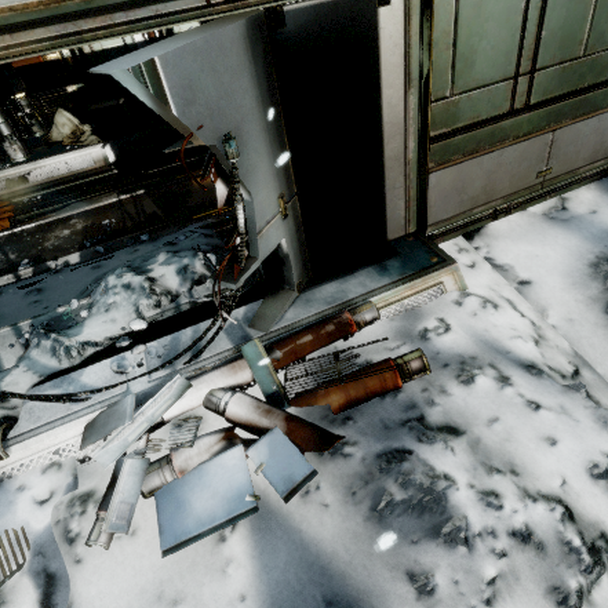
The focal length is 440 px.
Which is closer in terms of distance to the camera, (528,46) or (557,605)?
(557,605)

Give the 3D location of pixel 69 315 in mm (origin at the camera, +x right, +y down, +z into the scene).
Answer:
(-2722, 106, 5281)

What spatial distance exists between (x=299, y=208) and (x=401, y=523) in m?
2.94

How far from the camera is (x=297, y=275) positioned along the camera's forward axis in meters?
4.77

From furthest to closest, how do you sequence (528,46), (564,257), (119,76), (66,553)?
(564,257)
(528,46)
(66,553)
(119,76)

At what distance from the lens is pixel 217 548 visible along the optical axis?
11.6ft

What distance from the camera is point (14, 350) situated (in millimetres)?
4971

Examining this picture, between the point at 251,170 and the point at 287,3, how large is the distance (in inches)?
53.2

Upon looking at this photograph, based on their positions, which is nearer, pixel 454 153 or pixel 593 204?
pixel 454 153

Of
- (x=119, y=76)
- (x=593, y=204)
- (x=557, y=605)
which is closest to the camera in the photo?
(x=119, y=76)

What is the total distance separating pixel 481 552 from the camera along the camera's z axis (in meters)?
2.88

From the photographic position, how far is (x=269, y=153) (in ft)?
12.4

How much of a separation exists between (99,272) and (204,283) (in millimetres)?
2139

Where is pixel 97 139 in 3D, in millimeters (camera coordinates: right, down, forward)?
(-4464, -3583, 9539)

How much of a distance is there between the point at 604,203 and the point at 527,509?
15.2 feet

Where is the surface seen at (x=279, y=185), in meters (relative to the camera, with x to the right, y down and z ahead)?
(-0.23, -1.11, 4.05)

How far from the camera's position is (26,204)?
866 cm

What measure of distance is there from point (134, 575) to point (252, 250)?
2.71 metres

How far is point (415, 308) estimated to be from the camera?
4822mm

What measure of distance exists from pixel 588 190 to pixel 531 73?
2256 millimetres

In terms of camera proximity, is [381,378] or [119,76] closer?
[119,76]

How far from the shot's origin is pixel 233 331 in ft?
15.3

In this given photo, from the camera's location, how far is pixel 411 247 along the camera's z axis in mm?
5239
